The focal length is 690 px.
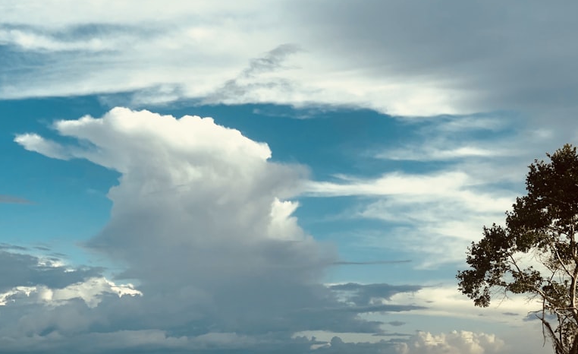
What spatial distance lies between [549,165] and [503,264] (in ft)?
14.3

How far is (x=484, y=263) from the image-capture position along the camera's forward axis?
28430 millimetres

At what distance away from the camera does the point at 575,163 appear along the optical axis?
2683 centimetres

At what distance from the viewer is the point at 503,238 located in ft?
92.2

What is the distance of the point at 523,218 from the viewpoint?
27.2 m

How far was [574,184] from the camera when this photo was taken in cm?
2651

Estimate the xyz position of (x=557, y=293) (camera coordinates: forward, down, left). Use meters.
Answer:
(28.60, 4.77, -11.00)

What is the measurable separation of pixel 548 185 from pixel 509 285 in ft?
14.1

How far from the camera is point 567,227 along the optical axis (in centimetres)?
2748

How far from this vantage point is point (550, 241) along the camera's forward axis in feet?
90.5

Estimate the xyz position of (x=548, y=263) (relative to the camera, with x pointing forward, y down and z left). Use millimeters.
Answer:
(28089, 3491, -10432)

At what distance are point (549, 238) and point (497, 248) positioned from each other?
1991 millimetres

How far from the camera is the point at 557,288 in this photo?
28.5 meters

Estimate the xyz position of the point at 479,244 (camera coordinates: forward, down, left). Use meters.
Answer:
(28.44, 2.77, -7.77)

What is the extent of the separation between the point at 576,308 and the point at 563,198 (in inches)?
165

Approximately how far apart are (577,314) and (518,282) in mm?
2465

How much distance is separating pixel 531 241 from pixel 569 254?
5.67 feet

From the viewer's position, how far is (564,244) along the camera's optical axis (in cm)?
2762
